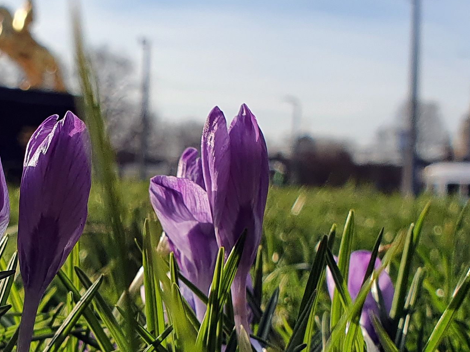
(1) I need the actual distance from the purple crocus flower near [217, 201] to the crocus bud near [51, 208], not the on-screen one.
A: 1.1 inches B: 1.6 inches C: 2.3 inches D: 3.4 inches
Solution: C
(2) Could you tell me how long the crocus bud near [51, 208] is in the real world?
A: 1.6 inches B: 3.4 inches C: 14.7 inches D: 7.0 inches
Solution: B
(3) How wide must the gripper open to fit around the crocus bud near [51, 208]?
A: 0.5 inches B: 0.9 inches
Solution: B
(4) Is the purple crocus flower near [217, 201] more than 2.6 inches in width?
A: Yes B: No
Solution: B
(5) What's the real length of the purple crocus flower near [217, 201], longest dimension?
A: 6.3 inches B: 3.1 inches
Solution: B
